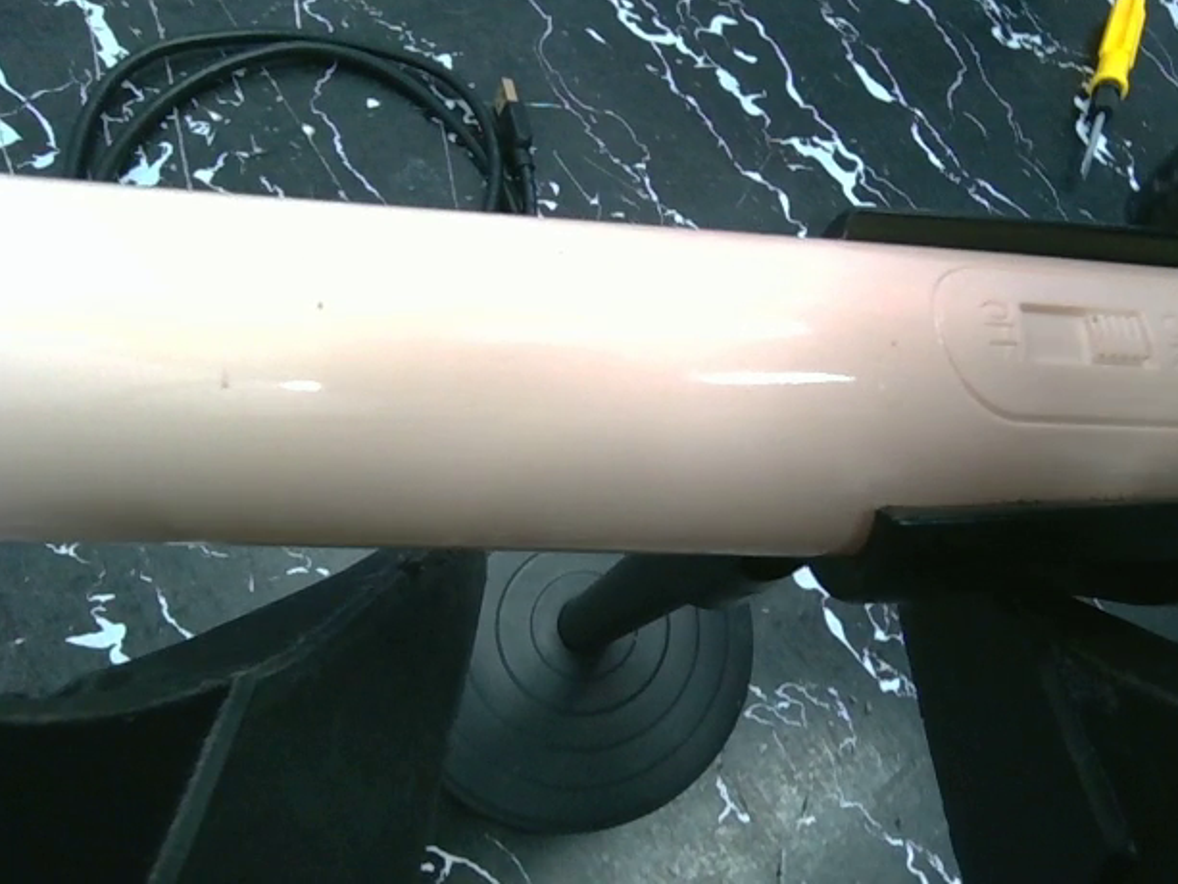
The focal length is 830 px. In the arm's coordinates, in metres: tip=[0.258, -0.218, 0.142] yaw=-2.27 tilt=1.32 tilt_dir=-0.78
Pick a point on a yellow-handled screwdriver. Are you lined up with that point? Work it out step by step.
Yellow-handled screwdriver: pixel (1125, 27)
Where the gripper would land if it went straight down: (686, 529)
Gap right in the picture: about 0.270 m
Gap up in the picture: about 0.336 m
Picture right, in the arm's axes = (cos(yaw), sin(yaw)) = (cos(-2.27), sin(-2.27)) = (-0.644, -0.765)
Picture up, in the arm's axes = (-sin(yaw), cos(yaw)) = (0.765, -0.644)
Move = gap right * picture right + gap up * picture up = 0.270 * (-0.644, -0.765) + 0.336 * (0.765, -0.644) = (0.083, -0.423) m
New position = tip + move = (0.258, -0.218) + (0.083, -0.423) = (0.341, -0.641) m
Distance to move = sqrt(0.083^2 + (-0.423)^2) = 0.431 m
Lined up (within 0.02 m)? 0.431 >= 0.02, so no
